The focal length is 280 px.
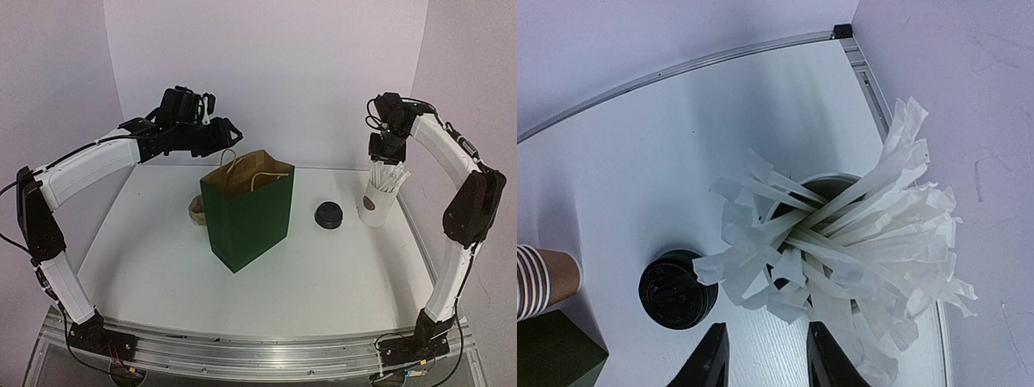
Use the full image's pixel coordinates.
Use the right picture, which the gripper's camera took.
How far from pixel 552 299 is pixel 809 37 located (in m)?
0.52

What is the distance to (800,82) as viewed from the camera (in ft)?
1.21

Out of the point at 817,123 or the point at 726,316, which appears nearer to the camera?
the point at 726,316

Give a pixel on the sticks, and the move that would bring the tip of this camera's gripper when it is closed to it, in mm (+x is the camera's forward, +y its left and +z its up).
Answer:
(856, 242), offset (61, -51, 24)

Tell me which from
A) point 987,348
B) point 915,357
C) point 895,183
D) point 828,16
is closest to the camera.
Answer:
point 895,183

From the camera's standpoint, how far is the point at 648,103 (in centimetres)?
36.6

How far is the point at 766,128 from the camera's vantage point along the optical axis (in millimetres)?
358

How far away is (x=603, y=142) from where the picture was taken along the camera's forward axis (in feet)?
1.17

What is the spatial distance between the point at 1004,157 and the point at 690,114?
0.38 m

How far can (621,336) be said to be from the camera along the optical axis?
315 mm

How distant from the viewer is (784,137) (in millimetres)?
357

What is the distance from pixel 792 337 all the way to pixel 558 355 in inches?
12.00

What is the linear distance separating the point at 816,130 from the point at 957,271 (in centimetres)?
26.7

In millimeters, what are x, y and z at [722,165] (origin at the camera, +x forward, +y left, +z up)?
(352, 60, 37)

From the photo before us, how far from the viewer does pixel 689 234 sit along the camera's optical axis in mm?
337

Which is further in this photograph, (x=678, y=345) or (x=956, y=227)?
(x=678, y=345)

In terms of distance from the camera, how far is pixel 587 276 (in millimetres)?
327

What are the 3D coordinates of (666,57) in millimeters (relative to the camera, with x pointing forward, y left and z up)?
(369, 158, 209)
